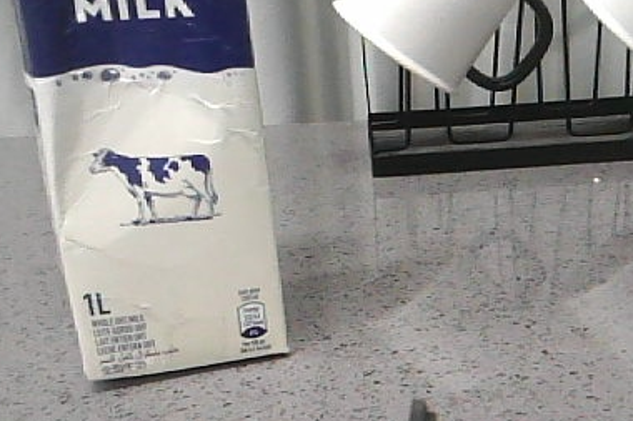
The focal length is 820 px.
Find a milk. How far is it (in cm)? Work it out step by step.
Location: (135, 22)
Opposite edges: (42, 161), (260, 133)
Span in the image = √((260 − 42)² + (161 − 133)²) = 220 px
Real span ≈ 7.0 cm
Distance from the camera = focal length × real span / span in the image = 820 × 7.0 / 220 = 26.1 cm
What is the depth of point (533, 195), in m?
0.488
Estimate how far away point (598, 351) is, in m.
0.314
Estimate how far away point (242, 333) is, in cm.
31.2
